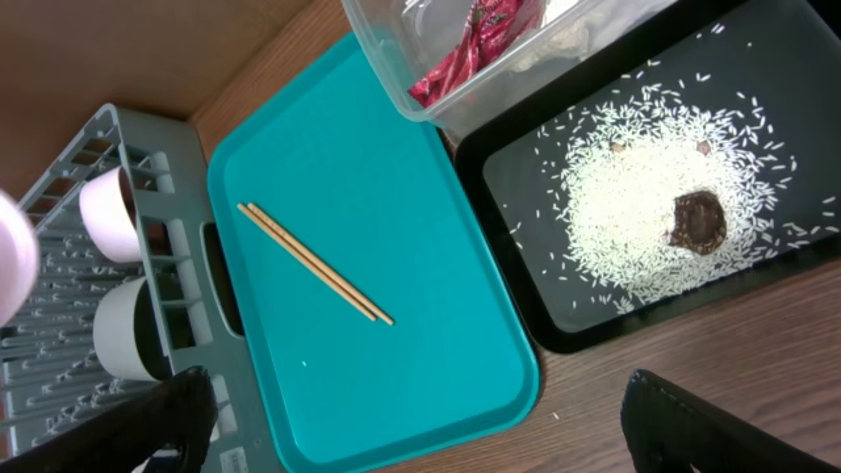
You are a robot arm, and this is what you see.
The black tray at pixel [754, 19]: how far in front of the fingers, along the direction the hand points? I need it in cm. 25.8cm.
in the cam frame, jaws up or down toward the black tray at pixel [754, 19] Up.
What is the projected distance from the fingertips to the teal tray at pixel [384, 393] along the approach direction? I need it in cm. 23.9cm.
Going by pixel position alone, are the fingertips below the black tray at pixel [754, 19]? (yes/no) Yes.
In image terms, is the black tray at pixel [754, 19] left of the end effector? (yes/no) No.
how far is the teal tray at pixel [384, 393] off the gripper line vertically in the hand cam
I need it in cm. Down: 23.9cm.
